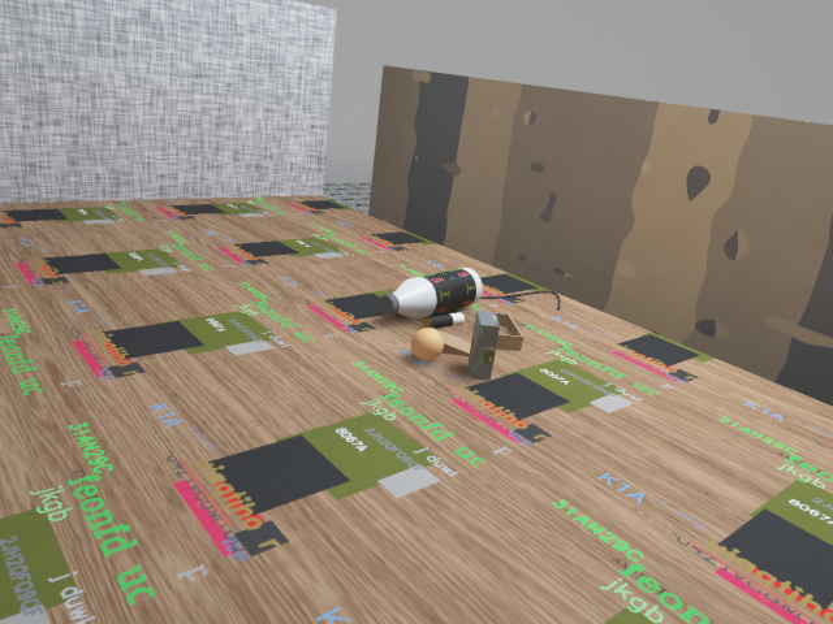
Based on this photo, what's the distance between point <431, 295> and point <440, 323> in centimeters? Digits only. 4.3
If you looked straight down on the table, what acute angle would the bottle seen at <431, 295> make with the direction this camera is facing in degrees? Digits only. 41
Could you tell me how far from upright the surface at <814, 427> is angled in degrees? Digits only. 90
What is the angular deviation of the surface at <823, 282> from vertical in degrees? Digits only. 0
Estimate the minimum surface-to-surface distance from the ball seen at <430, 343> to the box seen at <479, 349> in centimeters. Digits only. 3.6
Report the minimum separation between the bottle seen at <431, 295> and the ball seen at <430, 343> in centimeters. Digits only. 8.4
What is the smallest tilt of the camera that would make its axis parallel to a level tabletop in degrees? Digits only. 20
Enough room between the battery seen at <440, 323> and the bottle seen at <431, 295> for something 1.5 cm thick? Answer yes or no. no
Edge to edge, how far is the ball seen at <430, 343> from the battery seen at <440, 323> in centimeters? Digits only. 7.9
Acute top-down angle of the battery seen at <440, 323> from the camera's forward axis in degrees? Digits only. 52
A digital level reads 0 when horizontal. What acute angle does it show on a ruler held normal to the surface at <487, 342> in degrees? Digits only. 0
